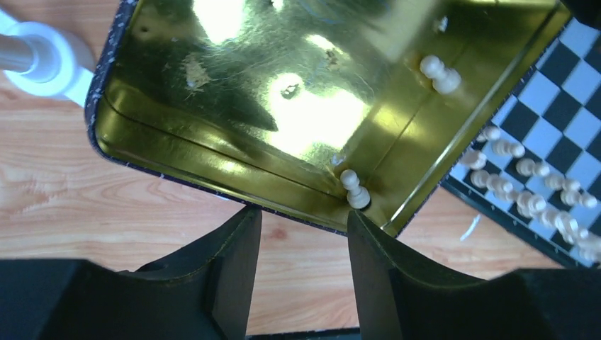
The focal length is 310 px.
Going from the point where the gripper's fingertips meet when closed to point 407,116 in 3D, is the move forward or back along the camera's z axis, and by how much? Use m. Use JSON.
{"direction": "forward", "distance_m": 0.039}

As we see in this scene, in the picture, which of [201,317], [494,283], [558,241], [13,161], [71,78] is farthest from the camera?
[558,241]

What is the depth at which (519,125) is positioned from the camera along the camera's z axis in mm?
299

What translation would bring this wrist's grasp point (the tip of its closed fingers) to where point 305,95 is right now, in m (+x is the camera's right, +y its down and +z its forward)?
(0.000, -0.062, 0.023)

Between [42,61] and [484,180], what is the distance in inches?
15.19

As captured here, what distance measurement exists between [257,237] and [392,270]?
76 mm

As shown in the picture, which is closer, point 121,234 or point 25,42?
point 25,42

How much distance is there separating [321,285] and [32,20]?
1.178ft

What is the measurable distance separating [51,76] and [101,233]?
0.480 ft

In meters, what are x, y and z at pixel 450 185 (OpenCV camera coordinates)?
(0.145, 0.012, 0.307)

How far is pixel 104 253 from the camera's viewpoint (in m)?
0.298

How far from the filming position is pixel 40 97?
266 mm

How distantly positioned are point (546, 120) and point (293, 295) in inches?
12.34

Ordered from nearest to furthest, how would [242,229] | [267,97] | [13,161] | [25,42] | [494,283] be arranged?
1. [494,283]
2. [242,229]
3. [267,97]
4. [25,42]
5. [13,161]

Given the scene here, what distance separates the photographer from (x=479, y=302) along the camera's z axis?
0.041 m

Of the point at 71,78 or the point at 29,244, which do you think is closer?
the point at 71,78

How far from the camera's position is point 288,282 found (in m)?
0.324

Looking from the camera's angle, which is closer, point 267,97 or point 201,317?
point 201,317

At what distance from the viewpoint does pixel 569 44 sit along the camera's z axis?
11.37 inches

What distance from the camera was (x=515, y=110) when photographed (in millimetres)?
296

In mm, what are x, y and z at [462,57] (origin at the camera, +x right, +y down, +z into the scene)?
(92, -68, 178)

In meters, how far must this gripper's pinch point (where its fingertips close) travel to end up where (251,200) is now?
0.026

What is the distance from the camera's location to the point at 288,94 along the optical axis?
17.0cm

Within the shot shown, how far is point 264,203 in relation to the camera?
0.504 ft

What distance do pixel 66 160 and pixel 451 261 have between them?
402 mm

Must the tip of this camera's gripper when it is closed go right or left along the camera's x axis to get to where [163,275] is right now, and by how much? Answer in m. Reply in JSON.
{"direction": "left", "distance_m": 0.027}

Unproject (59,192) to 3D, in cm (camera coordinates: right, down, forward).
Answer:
(-23.1, 1.8, 28.3)
